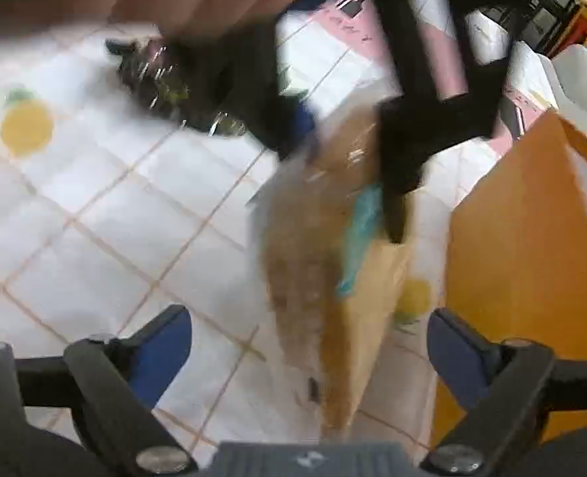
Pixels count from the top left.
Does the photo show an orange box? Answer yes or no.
yes
